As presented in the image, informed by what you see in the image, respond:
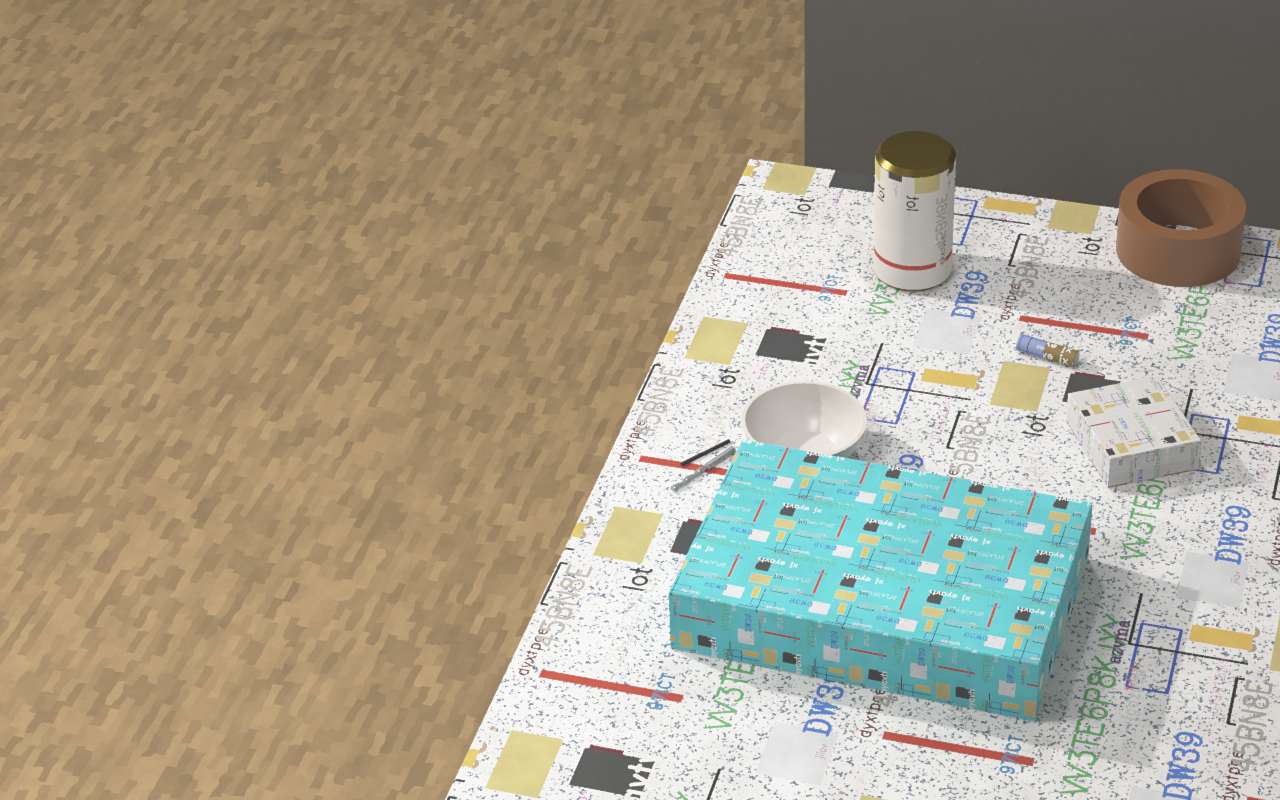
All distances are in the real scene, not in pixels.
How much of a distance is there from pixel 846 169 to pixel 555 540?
898 millimetres

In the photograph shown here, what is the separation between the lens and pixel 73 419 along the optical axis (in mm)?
3929

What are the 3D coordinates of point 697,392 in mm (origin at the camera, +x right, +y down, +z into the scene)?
(46, -6, 2423)

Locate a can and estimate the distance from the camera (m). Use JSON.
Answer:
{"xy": [914, 210], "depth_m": 2.466}

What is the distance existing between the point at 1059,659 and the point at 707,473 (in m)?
0.332

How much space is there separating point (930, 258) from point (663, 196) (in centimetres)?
181.2

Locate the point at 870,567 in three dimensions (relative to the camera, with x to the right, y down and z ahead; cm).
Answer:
(16.6, 12.0, 216.5)

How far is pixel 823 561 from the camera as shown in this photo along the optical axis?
217.2 cm

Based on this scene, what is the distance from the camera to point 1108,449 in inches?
90.65

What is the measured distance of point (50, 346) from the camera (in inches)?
159.69

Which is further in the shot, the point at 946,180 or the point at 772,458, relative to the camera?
the point at 946,180

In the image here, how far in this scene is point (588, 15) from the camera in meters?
4.691

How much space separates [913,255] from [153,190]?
207.9 cm

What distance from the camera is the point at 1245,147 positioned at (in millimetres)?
2818

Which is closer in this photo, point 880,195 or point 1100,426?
point 1100,426

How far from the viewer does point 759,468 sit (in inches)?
88.87

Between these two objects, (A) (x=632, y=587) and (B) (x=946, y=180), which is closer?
(A) (x=632, y=587)

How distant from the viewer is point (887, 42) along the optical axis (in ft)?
9.386
